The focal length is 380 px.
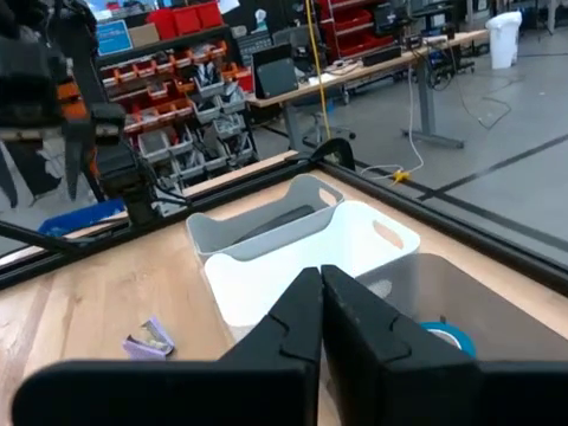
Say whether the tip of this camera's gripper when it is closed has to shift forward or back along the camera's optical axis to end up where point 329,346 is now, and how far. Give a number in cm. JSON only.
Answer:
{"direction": "back", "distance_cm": 2.1}

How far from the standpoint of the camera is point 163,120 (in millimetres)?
2221

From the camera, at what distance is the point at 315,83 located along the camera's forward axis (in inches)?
95.26

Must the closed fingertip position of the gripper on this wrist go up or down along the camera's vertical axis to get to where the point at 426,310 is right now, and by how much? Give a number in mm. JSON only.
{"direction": "down", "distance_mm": 70}

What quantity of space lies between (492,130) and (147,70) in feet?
8.677

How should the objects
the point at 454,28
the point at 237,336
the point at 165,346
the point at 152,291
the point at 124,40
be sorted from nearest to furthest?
1. the point at 237,336
2. the point at 165,346
3. the point at 152,291
4. the point at 124,40
5. the point at 454,28

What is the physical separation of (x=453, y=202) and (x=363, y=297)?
2.368 metres

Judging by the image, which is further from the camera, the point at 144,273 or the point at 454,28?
the point at 454,28

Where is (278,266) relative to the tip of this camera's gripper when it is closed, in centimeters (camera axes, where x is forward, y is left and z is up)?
(34.2, 1.6, -4.5)

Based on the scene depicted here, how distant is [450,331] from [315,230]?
7.65 inches

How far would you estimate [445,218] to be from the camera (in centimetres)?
49.7

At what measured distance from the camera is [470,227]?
462 mm

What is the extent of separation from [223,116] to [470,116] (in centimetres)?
241.7

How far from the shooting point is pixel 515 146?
271.7 centimetres

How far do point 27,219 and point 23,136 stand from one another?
3.630 m

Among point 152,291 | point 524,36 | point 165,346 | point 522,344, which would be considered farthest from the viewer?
point 524,36

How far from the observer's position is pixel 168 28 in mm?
2099

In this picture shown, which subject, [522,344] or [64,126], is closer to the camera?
[522,344]

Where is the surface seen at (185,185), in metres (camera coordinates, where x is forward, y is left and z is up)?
(2.366, 0.615, 0.172)

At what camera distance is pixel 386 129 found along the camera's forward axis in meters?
3.771

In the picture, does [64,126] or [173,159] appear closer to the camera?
[64,126]

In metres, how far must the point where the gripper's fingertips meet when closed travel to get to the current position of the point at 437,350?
0.052

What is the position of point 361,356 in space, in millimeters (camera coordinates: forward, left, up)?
(67, -14, -25)

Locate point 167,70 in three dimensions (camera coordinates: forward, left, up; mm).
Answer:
(2133, 656, 802)

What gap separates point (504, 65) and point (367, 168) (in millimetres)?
2846

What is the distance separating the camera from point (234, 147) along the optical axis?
2393 mm

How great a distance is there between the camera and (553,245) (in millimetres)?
1696
